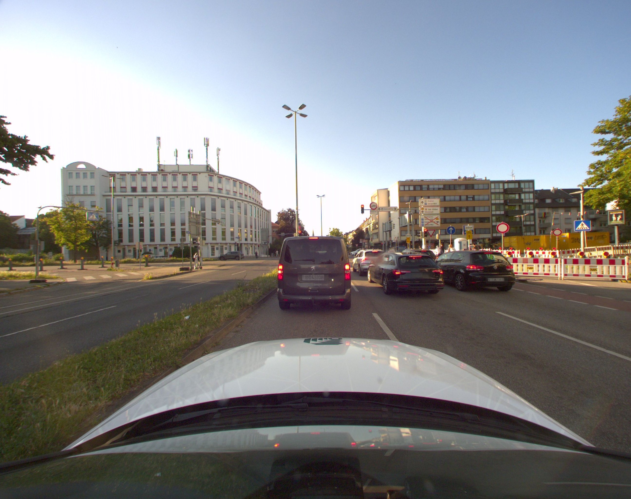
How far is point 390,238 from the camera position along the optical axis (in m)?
66.6

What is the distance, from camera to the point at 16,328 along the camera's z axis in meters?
5.26

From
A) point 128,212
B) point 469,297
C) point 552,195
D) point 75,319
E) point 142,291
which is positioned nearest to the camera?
point 75,319

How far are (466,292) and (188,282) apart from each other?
1298 cm

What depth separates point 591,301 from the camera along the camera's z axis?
665 centimetres

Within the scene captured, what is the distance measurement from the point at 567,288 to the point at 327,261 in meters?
9.73

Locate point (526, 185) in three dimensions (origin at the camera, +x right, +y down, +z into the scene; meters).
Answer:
(52.64, -15.63, 60.18)

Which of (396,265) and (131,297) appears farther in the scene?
(131,297)

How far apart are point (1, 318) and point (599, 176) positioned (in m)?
30.1

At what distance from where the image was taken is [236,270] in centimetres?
2032

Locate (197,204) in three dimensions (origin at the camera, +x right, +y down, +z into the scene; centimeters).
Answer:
(-2987, -1056, 5746)

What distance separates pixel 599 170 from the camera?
1574cm

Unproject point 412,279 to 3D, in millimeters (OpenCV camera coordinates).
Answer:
(2838, 956, 7266)

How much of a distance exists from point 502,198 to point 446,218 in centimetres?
1539

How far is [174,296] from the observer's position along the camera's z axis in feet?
27.5

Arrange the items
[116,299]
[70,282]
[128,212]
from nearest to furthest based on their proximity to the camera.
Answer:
[116,299] < [70,282] < [128,212]

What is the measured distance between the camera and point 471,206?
5995 cm

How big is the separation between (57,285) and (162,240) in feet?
152

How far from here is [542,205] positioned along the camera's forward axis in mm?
60276

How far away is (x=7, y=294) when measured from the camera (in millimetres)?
11504

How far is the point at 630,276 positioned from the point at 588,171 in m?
10.3

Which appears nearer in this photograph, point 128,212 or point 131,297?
point 131,297

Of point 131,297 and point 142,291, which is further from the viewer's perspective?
point 142,291
